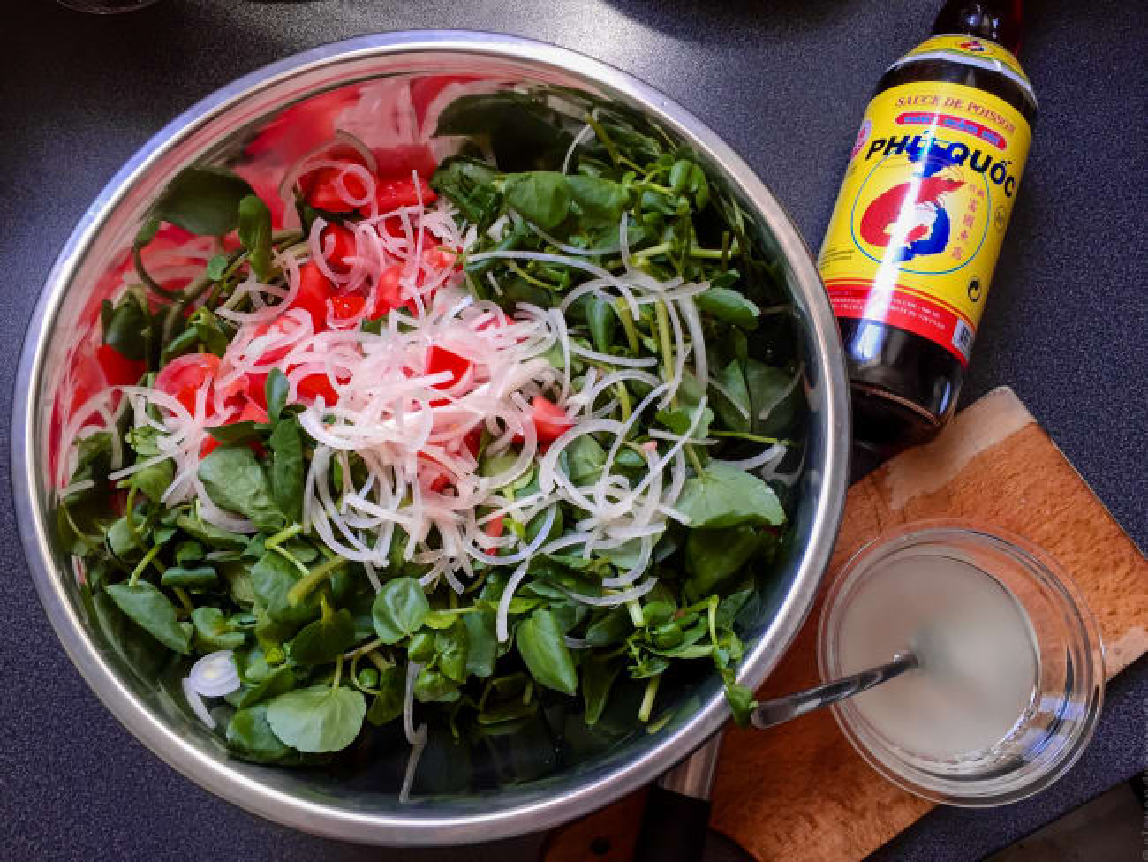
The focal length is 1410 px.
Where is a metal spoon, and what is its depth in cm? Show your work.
Pixel: (829, 693)
Edges: (751, 721), (915, 659)
Apparent size = sqrt((915 - 751)^2 + (721 - 659)^2) = 175 px
Real size ≈ 7.1 cm
Depth = focal length * real size / apparent size = 1410 * 7.1 / 175 = 57.2 cm
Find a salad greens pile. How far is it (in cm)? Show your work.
Pixel: (449, 635)
Edges: (115, 645), (783, 295)
Apparent size = sqrt((783 - 115)^2 + (645 - 295)^2) = 754 px
Real size ≈ 28.9 cm
Depth = focal length * real size / apparent size = 1410 * 28.9 / 754 = 54.0 cm
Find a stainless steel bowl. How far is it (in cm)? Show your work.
Pixel: (225, 145)
Edges: (246, 82), (578, 809)
Apparent size = sqrt((578 - 246)^2 + (809 - 82)^2) = 799 px
Real size ≈ 30.0 cm
Depth = focal length * real size / apparent size = 1410 * 30.0 / 799 = 52.9 cm
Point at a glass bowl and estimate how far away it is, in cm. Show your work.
Pixel: (1051, 684)
Edges: (906, 525), (1044, 786)
Apparent size = sqrt((1044 - 906)^2 + (786 - 525)^2) = 295 px
Real size ≈ 13.0 cm
Depth = focal length * real size / apparent size = 1410 * 13.0 / 295 = 62.1 cm
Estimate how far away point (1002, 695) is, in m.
0.635
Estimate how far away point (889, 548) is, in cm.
62.0
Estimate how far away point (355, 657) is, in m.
0.534
